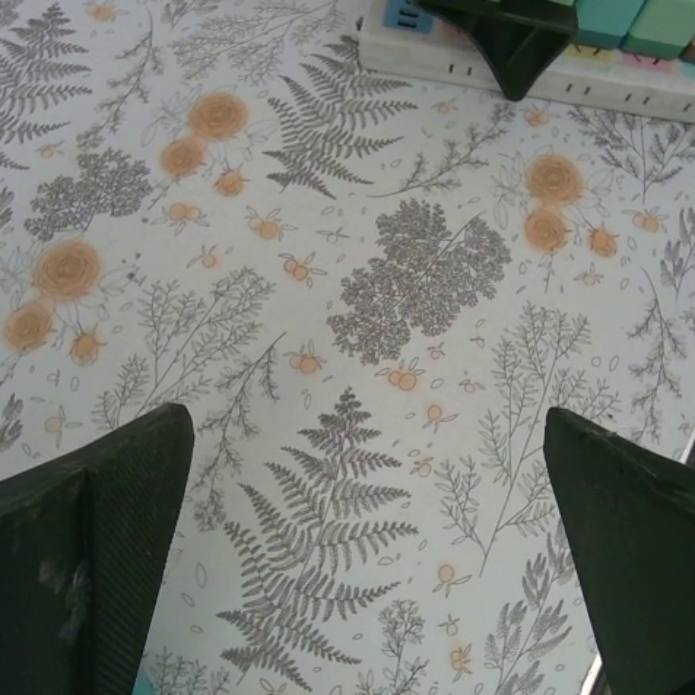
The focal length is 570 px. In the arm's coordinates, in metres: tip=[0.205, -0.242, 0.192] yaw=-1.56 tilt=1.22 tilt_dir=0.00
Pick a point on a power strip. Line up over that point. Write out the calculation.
Power strip: at (403, 41)
Spot straight below the gripper: (359, 491)
Gap right in the picture ≈ 0.029 m
Gap up in the picture ≈ 0.306 m
Picture right, in the arm's axes = (cos(yaw), sin(yaw)) = (cos(-1.56), sin(-1.56)) = (0.011, -1.000)
Picture up, in the arm's axes = (-sin(yaw), cos(yaw)) = (1.000, 0.011)
Move = gap right × picture right + gap up × picture up = 0.029 × (0.011, -1.000) + 0.306 × (1.000, 0.011) = (0.306, -0.026) m
Target = tip + move = (0.205, -0.242) + (0.306, -0.026) = (0.511, -0.268) m
Length of the move = √(0.306² + (-0.026)²) = 0.307 m
Lined up before moving (within 0.02 m)? 0.307 ≥ 0.02, so no
